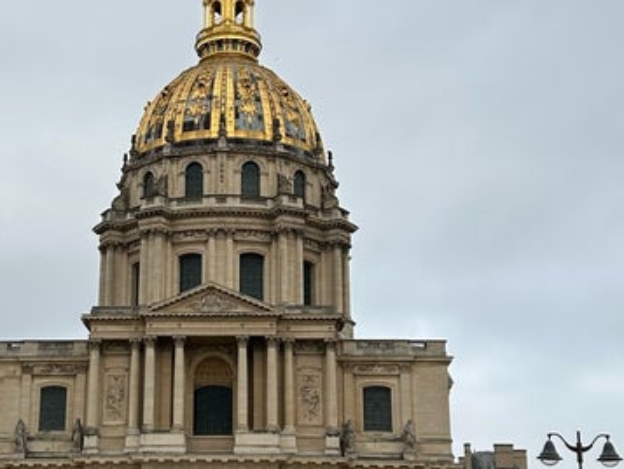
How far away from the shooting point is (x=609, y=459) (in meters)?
26.6

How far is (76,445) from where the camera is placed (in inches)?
2235

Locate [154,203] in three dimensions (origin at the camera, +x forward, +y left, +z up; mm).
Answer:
(65422, 7898, 1539)

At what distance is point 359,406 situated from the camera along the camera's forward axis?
59.4 meters

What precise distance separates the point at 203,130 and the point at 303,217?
7.18 metres

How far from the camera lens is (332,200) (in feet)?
229

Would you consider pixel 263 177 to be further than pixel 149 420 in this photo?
Yes

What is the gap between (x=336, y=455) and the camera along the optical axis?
184 feet

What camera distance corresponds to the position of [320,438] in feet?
188

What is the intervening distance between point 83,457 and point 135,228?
15167 mm

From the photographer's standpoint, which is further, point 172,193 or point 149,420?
point 172,193

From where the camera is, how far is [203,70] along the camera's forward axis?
235 ft

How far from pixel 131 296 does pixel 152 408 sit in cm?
1128

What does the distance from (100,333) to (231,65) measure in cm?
2029

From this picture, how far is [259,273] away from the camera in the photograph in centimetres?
6560

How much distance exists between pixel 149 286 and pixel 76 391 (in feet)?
24.3

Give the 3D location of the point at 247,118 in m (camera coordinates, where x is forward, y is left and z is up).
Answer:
(68.80, 3.40, 6.12)

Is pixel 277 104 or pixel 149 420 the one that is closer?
pixel 149 420

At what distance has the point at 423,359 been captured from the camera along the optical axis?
6006cm

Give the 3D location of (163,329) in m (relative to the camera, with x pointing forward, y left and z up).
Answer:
(56.72, 6.46, -4.15)

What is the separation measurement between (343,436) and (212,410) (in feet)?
19.9
